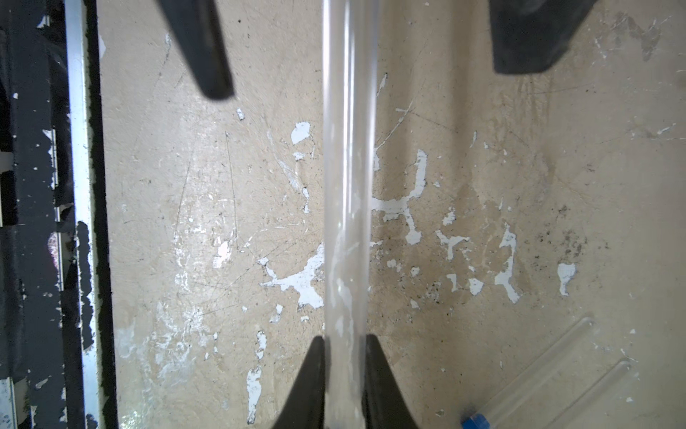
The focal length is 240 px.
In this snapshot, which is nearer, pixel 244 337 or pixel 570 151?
pixel 244 337

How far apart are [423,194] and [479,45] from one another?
122mm

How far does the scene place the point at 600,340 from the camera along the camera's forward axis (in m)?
0.244

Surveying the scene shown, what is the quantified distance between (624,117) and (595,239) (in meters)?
0.112

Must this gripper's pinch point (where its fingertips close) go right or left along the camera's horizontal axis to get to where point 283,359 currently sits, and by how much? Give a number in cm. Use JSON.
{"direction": "left", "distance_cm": 4.6}

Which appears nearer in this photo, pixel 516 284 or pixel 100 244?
pixel 100 244

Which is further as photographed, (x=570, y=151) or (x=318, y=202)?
(x=570, y=151)

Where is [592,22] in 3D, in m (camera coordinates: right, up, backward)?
(0.225, 0.160, -0.215)

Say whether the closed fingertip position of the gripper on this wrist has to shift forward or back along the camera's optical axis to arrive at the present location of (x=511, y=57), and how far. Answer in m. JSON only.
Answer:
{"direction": "back", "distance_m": 0.025}

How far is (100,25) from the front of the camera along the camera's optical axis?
0.151 metres

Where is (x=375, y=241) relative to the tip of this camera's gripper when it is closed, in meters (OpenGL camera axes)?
(0.026, 0.030, -0.098)

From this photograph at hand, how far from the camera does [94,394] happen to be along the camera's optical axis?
0.540 feet

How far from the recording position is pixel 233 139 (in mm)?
169

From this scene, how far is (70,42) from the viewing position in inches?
5.84

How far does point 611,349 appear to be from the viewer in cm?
24.8

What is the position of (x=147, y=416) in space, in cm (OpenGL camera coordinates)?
(-14.0, -13.6, -17.2)

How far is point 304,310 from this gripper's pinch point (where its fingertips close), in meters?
0.098

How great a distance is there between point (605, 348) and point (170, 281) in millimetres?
407

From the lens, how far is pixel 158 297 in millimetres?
168

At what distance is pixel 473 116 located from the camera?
20.1 cm

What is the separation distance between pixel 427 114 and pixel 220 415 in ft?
0.886

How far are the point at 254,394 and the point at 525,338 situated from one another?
0.245m

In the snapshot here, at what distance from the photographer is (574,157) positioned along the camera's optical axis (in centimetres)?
22.2

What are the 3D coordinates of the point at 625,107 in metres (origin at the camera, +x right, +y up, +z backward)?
(0.270, 0.094, -0.228)
